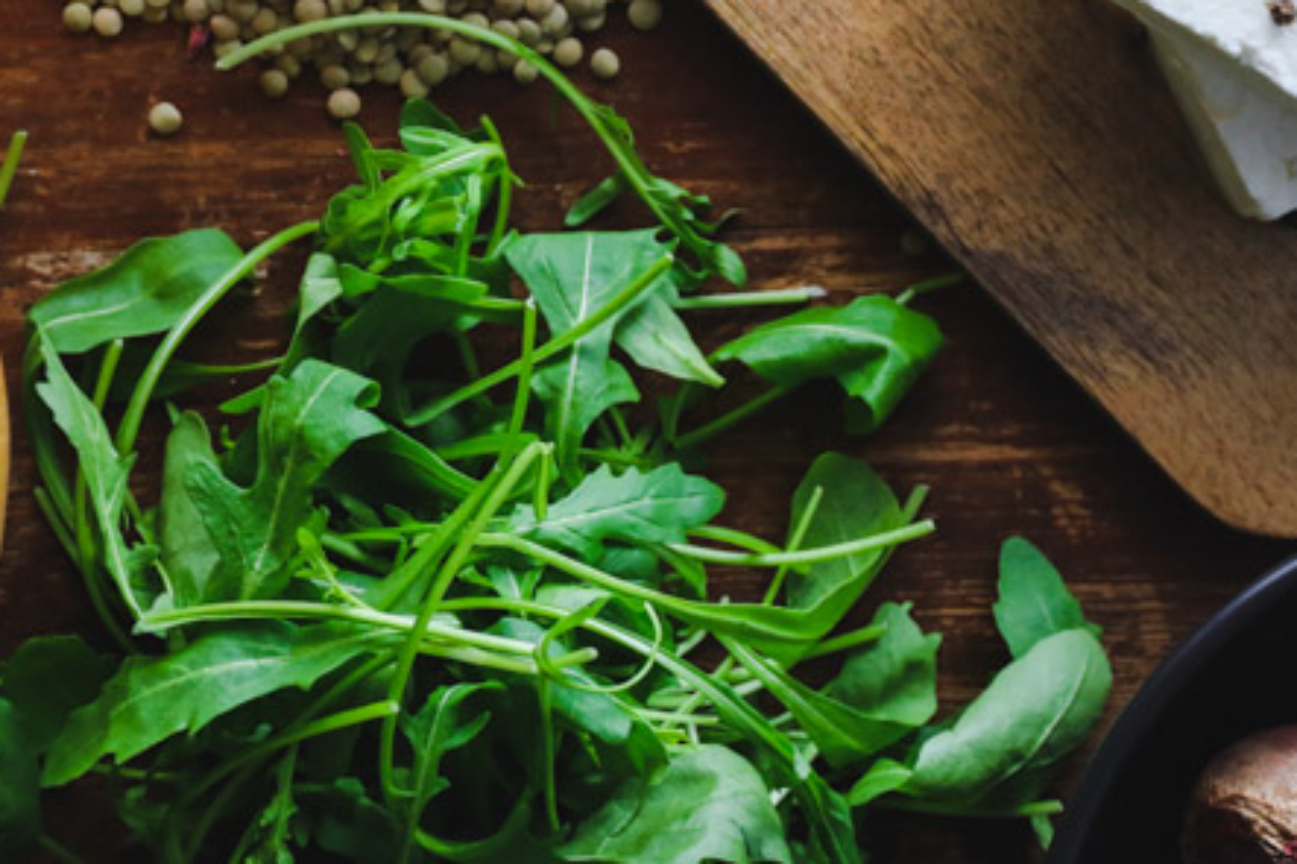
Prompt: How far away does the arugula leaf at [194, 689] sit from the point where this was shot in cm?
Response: 53.3

